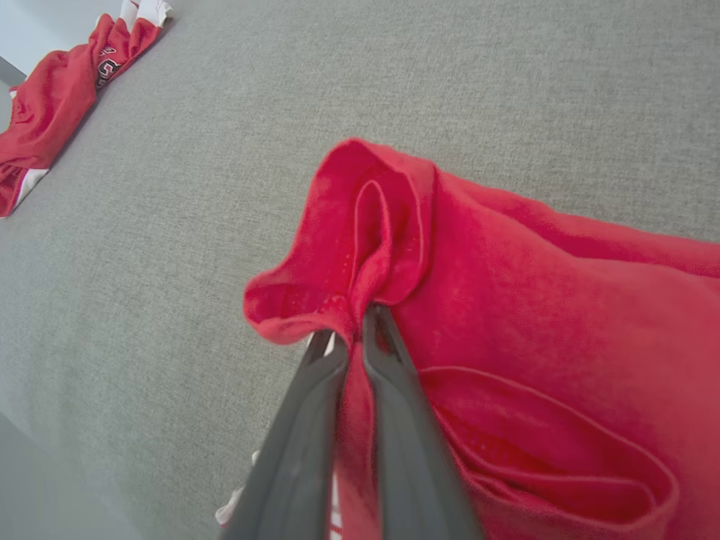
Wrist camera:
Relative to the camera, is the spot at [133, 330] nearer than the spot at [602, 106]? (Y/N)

N.

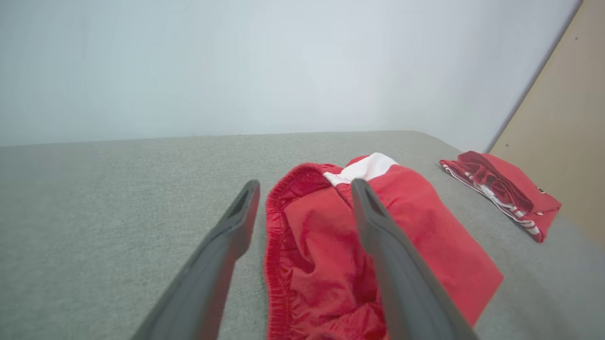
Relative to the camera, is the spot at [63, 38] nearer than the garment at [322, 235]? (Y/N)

N.

